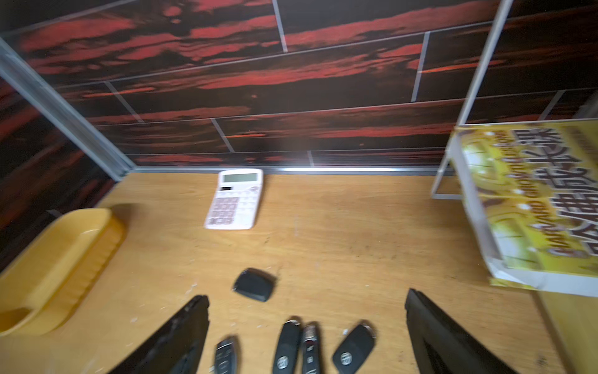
> what's the in-plane offset to the black car key at column 352, row 353 from the tool tip's line
A. right: 0.066 m and down: 0.230 m
B. right: 0.066 m and up: 0.230 m
C. left: 0.066 m and down: 0.230 m
D. left: 0.066 m and up: 0.230 m
A. right: 0.066 m and down: 0.230 m
> How far should I advance the hand so its fingertips are level with the black car key at column 352, row 353?
A. 0.068 m
B. 0.097 m
B. 0.097 m
